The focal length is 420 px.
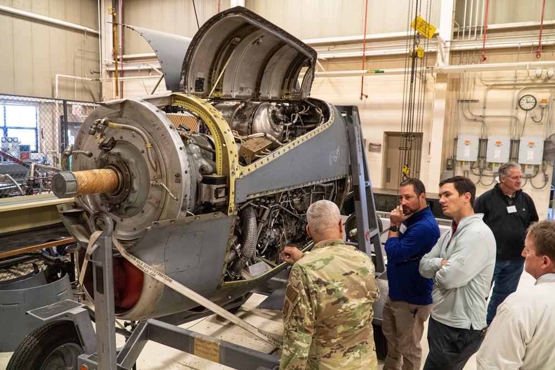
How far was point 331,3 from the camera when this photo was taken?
10141 mm

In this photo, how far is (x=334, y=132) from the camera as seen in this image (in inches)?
173

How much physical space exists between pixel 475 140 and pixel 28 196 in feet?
26.9

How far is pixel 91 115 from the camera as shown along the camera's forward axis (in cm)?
312

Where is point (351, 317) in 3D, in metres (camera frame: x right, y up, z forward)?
(0.37, -0.66, 2.11)

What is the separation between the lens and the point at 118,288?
2.84 metres

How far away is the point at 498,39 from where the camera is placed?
8.62 m

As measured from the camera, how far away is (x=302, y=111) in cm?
479

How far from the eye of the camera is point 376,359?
2271mm

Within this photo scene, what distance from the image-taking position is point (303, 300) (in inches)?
79.5

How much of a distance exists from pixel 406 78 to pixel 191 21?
646 centimetres

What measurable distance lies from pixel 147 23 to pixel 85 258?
11.9 meters

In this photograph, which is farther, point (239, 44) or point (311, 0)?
point (311, 0)

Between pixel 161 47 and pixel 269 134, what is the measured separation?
132 cm

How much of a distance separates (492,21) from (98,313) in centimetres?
935

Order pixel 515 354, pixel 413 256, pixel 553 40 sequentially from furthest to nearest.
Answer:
1. pixel 553 40
2. pixel 413 256
3. pixel 515 354

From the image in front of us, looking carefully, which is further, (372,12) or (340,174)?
(372,12)

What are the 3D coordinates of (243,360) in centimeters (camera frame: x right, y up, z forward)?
(-22, -115, 277)

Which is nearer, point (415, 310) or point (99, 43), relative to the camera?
point (415, 310)

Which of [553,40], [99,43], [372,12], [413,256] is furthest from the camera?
[99,43]

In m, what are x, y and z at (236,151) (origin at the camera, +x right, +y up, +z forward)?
(-0.29, 0.24, 3.01)

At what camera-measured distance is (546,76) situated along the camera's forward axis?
8.16 meters

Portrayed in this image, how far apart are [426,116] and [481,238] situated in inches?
284
